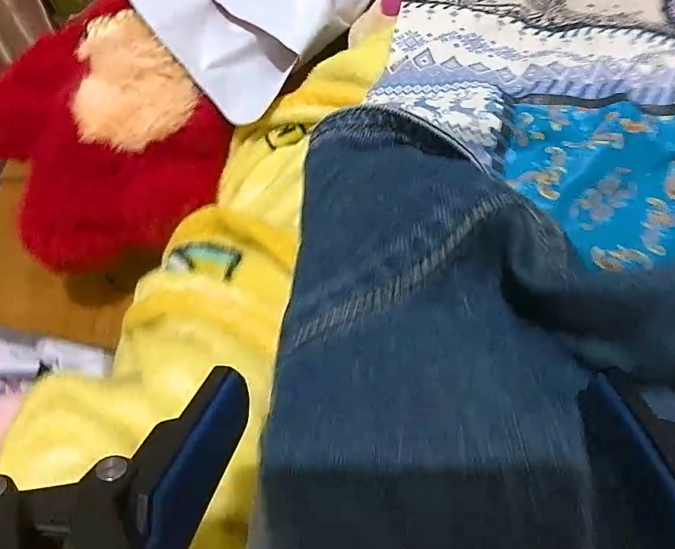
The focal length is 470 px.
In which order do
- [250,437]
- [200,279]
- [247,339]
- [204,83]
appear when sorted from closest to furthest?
[250,437] < [247,339] < [200,279] < [204,83]

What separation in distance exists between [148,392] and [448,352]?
132 millimetres

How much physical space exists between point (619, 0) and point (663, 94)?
0.16m

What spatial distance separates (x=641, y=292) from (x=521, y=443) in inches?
2.09

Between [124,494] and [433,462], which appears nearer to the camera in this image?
[124,494]

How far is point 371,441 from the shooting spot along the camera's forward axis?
0.373 ft

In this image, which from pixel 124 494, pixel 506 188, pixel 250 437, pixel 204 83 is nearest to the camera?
pixel 124 494

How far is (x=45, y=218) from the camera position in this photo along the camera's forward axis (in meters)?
0.28

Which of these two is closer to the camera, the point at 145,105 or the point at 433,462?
the point at 433,462

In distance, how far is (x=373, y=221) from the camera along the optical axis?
144 millimetres

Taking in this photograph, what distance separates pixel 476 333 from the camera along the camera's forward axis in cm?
12.0

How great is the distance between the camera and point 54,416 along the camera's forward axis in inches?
7.17

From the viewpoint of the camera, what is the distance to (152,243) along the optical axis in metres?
0.31

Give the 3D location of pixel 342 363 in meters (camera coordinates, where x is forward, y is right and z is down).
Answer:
(0.129, 0.001, 0.025)

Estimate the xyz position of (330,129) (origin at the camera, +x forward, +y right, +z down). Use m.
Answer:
(0.169, -0.003, -0.054)

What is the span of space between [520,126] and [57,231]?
304 mm

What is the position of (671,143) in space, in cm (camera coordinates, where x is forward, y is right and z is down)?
(20.4, 18.3, -7.2)

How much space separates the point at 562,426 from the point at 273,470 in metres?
0.08

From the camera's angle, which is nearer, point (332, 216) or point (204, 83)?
point (332, 216)

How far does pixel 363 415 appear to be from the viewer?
0.390ft

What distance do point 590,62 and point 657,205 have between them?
113mm

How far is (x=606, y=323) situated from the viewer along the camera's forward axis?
0.11 m

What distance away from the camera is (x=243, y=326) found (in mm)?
190
